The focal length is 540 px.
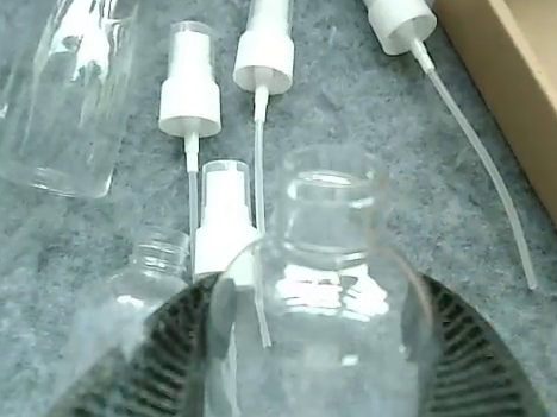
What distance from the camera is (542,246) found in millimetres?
198

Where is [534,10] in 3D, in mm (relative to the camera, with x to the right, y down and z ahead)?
(108, -83, 220)

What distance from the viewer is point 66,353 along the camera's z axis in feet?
0.66

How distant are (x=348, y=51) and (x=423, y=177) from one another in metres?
0.06

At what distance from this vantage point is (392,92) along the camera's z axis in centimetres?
21.6

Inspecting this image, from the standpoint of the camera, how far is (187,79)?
7.91 inches

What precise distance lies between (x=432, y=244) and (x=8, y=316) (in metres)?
0.16

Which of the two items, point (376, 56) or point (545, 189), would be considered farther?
point (376, 56)

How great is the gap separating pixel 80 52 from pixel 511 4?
7.19 inches

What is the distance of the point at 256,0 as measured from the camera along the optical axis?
21.3 centimetres

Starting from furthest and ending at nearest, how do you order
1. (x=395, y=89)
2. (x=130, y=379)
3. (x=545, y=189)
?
1. (x=395, y=89)
2. (x=545, y=189)
3. (x=130, y=379)

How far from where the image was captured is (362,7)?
226 mm

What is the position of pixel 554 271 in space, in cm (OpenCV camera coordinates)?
(10.2, 2.3, 19.6)

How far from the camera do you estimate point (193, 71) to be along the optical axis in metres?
0.20

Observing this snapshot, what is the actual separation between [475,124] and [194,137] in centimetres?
11.1

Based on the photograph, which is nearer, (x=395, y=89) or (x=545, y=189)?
(x=545, y=189)

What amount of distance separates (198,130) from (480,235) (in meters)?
0.11

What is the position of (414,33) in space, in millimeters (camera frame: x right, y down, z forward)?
(53, -69, 206)

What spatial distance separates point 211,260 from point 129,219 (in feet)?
0.15

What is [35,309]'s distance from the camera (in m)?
0.20

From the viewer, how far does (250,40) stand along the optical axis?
0.20 meters

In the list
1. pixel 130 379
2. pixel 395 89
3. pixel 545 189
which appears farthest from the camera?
pixel 395 89

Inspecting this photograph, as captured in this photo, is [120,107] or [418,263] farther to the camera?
[120,107]
